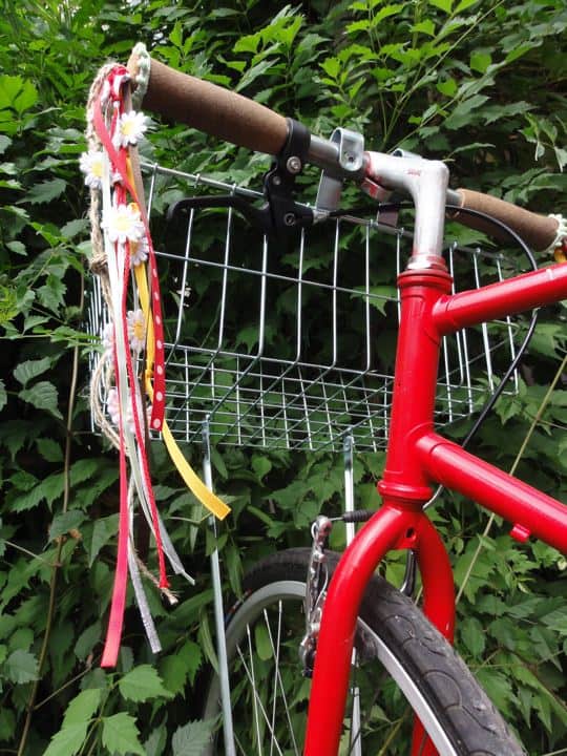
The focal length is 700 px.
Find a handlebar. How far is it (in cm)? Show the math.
Pixel: (322, 153)
Edges: (127, 65), (555, 238)
Span in the image = sqrt((555 - 127)^2 + (238 - 65)^2) = 462 px
Real span ≈ 35.1 cm
Distance = focal length * real span / span in the image = 700 * 35.1 / 462 = 53.2 cm
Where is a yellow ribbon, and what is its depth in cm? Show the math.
Pixel: (166, 432)
Edges: (134, 266), (218, 518)
Span in the image = sqrt((218 - 134)^2 + (518 - 266)^2) = 266 px
Real span ≈ 20.6 cm
Distance = focal length * real span / span in the image = 700 * 20.6 / 266 = 54.2 cm
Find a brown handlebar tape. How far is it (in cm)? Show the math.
Pixel: (212, 108)
Edges: (128, 68), (284, 140)
Span in the image = sqrt((284 - 128)^2 + (140 - 68)^2) = 172 px
Real span ≈ 12.9 cm
Distance = focal length * real span / span in the image = 700 * 12.9 / 172 = 52.5 cm
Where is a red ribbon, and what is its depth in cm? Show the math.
Pixel: (160, 373)
Edges: (113, 663), (122, 66)
Span in the image = sqrt((122 - 113)^2 + (663 - 66)^2) = 597 px
Real span ≈ 43.3 cm
Distance = focal length * real span / span in the image = 700 * 43.3 / 597 = 50.8 cm
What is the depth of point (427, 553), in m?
0.534
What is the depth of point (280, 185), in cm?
56.2
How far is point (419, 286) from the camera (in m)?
0.527
